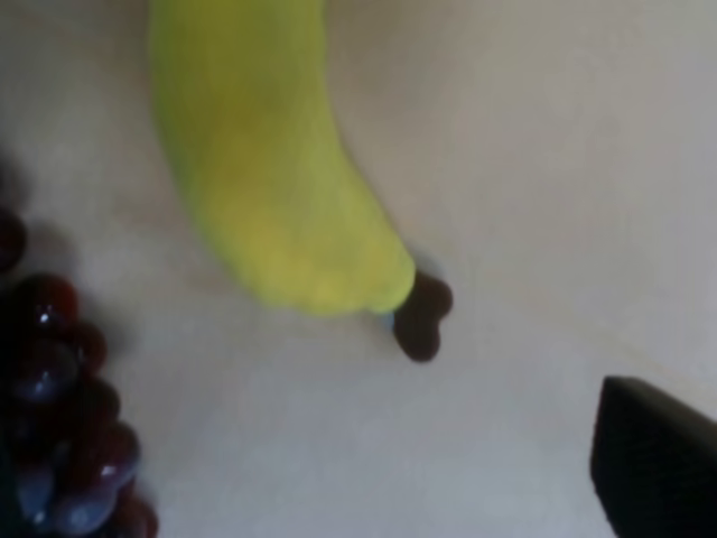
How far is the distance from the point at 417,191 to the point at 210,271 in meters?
0.071

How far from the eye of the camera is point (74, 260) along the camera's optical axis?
0.698 ft

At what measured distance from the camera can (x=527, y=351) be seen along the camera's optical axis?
0.239m

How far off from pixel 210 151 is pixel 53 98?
0.222ft

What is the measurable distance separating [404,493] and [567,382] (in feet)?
0.231

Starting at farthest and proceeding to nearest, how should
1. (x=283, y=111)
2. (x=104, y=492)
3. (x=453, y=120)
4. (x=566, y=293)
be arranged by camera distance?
(x=566, y=293) → (x=453, y=120) → (x=104, y=492) → (x=283, y=111)

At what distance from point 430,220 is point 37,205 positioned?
4.73 inches

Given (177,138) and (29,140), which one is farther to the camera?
(29,140)

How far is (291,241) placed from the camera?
0.175m

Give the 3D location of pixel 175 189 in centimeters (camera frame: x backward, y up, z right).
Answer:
(-21.1, 2.8, -5.8)

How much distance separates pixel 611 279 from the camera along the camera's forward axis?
0.774 feet

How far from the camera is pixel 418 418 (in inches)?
9.51

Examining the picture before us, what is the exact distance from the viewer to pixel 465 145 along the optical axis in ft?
0.713

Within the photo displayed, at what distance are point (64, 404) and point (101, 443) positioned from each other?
1.6 cm

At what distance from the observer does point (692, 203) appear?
23.2cm

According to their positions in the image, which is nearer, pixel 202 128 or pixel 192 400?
pixel 202 128

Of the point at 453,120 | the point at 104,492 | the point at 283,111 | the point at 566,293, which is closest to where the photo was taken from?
the point at 283,111

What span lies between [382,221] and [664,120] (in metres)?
0.100

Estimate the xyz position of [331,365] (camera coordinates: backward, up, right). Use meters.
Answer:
(-0.232, -0.028, -0.012)

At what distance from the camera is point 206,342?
0.737ft

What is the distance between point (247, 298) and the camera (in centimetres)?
22.2

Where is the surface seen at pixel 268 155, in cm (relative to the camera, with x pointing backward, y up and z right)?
(-16.3, 3.0, -2.3)

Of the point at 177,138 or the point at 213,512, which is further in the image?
the point at 213,512
